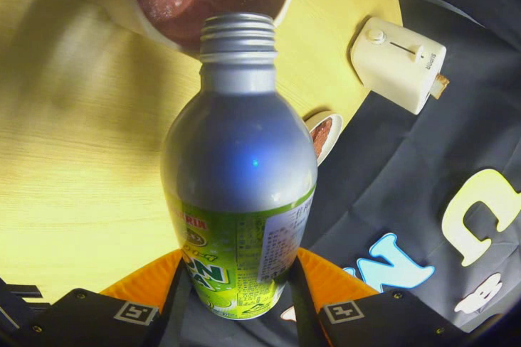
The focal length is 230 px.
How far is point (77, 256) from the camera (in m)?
0.271
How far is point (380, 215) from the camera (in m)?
0.610
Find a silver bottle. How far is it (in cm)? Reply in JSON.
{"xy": [238, 156], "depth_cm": 7.0}
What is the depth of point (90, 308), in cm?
5.6
